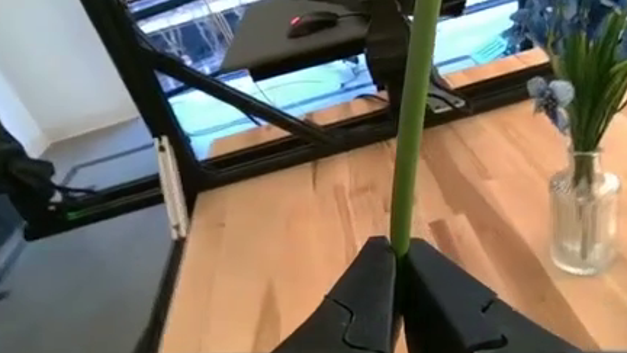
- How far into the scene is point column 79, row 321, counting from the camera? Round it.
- approx. 2.0 m
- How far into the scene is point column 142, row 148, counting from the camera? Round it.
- approx. 3.3 m
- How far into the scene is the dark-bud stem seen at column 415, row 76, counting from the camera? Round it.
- approx. 0.1 m
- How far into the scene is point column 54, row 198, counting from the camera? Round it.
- approx. 0.8 m
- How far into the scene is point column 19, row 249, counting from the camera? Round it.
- approx. 2.7 m
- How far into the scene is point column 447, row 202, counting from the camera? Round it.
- approx. 0.6 m
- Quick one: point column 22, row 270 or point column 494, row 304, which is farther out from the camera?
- point column 22, row 270
